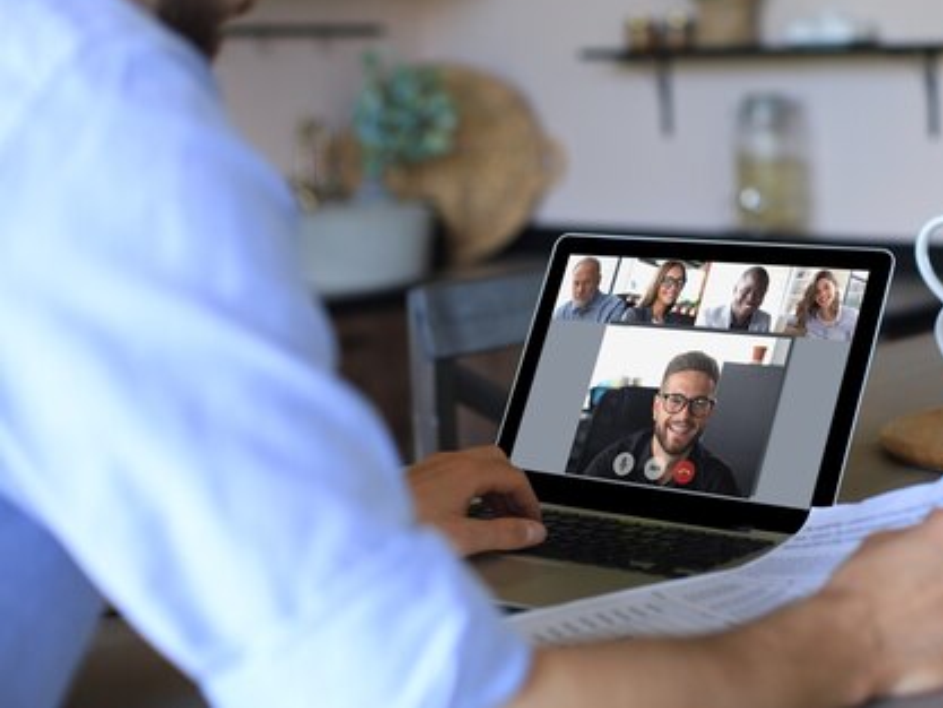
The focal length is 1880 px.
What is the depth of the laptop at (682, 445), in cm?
132.9
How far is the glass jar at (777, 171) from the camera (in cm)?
401.2
